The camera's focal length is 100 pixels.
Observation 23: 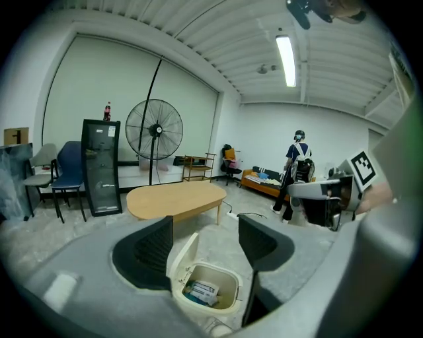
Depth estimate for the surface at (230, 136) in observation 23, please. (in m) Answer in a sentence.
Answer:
The depth of the surface at (230, 136) in observation 23 is 3.05m.
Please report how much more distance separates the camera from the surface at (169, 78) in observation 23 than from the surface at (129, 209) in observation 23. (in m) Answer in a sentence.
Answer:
From the viewpoint, the surface at (169, 78) in observation 23 is farther than the surface at (129, 209) in observation 23 by approximately 0.96m.
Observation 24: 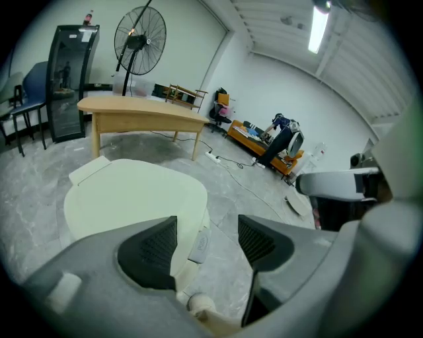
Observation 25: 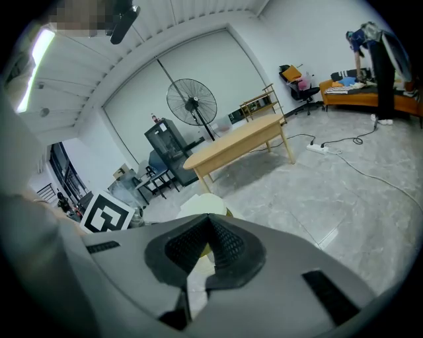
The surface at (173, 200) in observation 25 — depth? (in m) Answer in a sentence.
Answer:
The photo places the surface at (173, 200) in observation 25 at a depth of 1.45m.
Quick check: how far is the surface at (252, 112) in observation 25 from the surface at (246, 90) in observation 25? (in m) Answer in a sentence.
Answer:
Measured in 3D, the distance from the surface at (252, 112) in observation 25 to the surface at (246, 90) in observation 25 is 0.57m.
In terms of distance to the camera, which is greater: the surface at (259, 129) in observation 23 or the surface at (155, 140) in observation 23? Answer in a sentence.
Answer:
Comparing the surface at (155, 140) in observation 23 and the surface at (259, 129) in observation 23, the more distant object is the surface at (259, 129) in observation 23.
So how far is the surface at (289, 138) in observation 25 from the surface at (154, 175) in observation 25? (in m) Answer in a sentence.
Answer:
distance from the surface at (289, 138) in observation 25 to the surface at (154, 175) in observation 25 is roughly 2.23m
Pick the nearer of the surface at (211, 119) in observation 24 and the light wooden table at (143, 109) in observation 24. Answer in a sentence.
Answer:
Measured from the camera, the closer of the surface at (211, 119) in observation 24 and the light wooden table at (143, 109) in observation 24 is the light wooden table at (143, 109) in observation 24.
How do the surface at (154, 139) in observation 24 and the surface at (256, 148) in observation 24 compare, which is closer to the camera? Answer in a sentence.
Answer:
Between the surface at (154, 139) in observation 24 and the surface at (256, 148) in observation 24, the one more in the foreground is the surface at (154, 139) in observation 24.
